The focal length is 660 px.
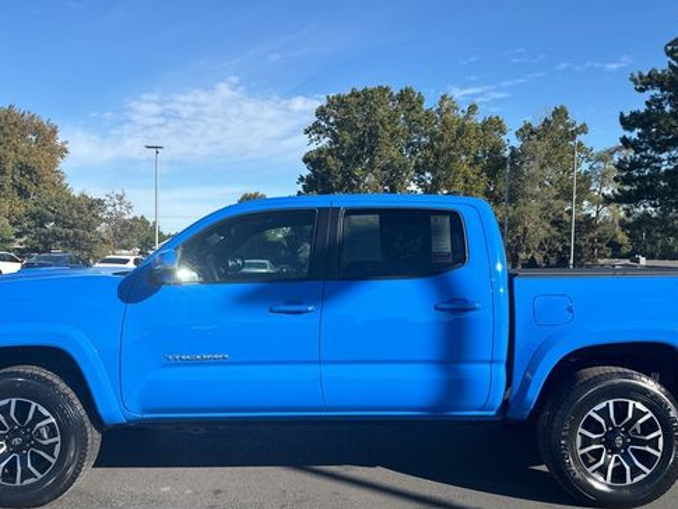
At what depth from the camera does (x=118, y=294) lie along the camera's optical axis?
13.2 ft

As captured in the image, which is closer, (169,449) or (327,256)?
(327,256)

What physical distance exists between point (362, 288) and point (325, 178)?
36364mm

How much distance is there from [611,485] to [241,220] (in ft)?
9.39

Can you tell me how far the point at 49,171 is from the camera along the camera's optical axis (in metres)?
67.9

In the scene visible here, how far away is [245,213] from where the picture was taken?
4298 mm

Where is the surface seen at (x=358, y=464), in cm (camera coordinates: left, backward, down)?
(-15, -490, 157)

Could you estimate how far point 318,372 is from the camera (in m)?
4.02

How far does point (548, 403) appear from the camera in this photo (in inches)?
163

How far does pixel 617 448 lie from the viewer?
4077 mm

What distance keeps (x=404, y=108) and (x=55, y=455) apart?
38711mm

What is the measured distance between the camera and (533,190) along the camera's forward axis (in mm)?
43160

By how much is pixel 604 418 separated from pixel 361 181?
35.1 meters

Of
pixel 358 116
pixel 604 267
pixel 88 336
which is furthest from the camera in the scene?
pixel 358 116

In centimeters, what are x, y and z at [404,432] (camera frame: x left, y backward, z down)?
(-58, -578, 157)

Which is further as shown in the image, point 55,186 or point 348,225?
point 55,186

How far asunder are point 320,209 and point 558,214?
44.6 m

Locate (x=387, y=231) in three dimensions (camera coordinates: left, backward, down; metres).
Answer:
(-0.32, -4.31, -0.15)

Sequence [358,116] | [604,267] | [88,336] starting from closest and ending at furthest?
[88,336], [604,267], [358,116]

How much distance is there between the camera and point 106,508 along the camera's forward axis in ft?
13.3

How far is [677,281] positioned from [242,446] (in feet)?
11.3

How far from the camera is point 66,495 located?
4.24 m

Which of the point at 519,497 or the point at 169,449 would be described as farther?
the point at 169,449
